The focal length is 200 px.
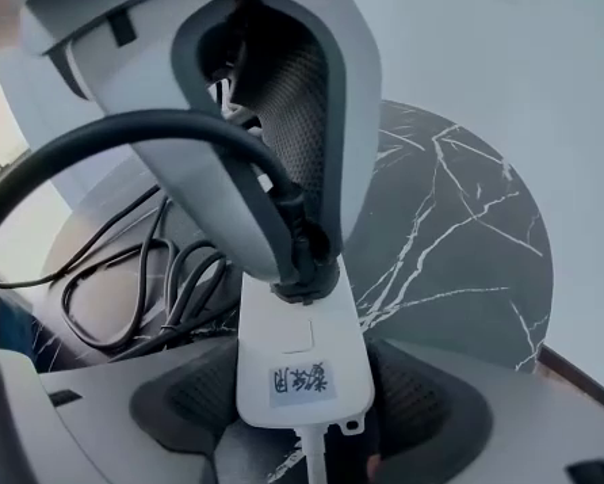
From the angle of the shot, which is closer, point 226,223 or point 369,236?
point 226,223

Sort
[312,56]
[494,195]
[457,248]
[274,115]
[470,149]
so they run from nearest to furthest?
[312,56]
[274,115]
[457,248]
[494,195]
[470,149]

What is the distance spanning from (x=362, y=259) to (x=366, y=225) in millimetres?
34

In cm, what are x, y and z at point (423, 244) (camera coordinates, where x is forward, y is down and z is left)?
(13.8, 0.2, -9.0)

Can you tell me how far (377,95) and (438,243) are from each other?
11.5cm

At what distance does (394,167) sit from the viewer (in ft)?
0.69

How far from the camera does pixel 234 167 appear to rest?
62mm

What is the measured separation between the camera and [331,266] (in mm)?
83

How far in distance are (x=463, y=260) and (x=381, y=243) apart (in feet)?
0.21

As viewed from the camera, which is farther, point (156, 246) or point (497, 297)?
point (156, 246)

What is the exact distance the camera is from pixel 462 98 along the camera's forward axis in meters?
0.33

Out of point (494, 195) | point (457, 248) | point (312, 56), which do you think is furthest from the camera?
point (494, 195)

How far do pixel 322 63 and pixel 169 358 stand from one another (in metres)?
0.11

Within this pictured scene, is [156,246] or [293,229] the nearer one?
[293,229]

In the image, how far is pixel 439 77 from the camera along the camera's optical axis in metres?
0.33

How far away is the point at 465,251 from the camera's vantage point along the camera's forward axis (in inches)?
5.06

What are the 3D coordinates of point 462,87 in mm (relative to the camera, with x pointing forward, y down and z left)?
(313, -349, -358)

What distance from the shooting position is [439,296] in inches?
4.37

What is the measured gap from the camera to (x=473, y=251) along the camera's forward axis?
0.13m

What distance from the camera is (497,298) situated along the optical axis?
100mm

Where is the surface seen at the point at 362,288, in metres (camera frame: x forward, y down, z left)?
(0.123, 0.029, -0.038)

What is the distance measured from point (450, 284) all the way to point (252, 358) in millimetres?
126

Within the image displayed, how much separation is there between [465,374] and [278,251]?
0.228 feet
